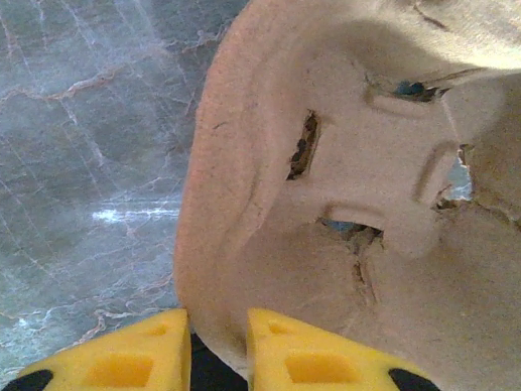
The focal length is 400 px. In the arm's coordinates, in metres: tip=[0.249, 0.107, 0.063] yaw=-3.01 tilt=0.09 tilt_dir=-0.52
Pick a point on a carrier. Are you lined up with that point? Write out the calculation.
Carrier: at (346, 171)
Where the gripper would land: (220, 326)
Gap right in the image ≈ 0.036 m
Gap up in the image ≈ 0.025 m
Image right, in the arm's axes = (cos(yaw), sin(yaw)) = (cos(-3.01), sin(-3.01)) = (-0.991, -0.131)
Image up, in the arm's axes = (-sin(yaw), cos(yaw)) = (0.131, -0.991)
Move = gap right · image right + gap up · image up = 0.036 · (-0.991, -0.131) + 0.025 · (0.131, -0.991) = (-0.032, -0.029) m
Target = tip + move = (0.249, 0.107) + (-0.032, -0.029) = (0.217, 0.078) m
Distance to move = √((-0.032)² + (-0.029)²) = 0.043 m
Lined up (within 0.02 m)? 0.043 ≥ 0.02, so no
